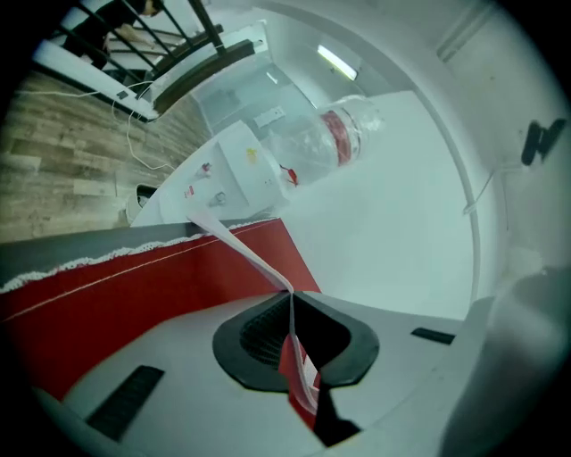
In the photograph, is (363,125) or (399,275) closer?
(363,125)

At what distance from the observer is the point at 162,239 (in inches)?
2.81

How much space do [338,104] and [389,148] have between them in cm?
45.8

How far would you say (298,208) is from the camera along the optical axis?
0.64m

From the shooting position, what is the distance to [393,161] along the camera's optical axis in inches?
23.18

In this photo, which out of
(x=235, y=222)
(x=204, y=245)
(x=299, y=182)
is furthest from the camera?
(x=299, y=182)

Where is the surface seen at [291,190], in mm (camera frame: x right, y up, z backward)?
(16, 173, -635)

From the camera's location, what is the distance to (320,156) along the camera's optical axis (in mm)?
389

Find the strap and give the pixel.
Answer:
(245, 251)

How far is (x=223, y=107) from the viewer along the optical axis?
218.4 centimetres

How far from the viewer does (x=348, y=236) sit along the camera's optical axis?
63.9cm

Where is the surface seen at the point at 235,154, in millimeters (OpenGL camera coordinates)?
(-149, 203, -342)

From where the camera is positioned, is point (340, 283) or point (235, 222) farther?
point (340, 283)

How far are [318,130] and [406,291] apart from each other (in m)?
1.00

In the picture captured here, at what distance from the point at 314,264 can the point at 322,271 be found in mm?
58

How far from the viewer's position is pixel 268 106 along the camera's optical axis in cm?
216.9

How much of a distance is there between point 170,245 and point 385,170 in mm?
856

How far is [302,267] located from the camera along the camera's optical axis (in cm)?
54.5
